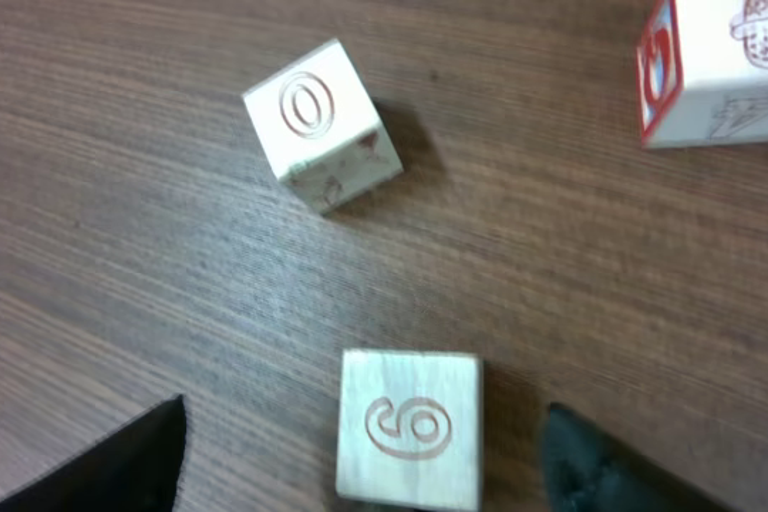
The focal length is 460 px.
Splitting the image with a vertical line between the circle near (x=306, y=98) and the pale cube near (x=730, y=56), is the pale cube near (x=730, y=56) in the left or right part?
right
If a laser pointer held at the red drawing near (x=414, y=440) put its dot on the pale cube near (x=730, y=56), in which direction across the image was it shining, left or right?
right
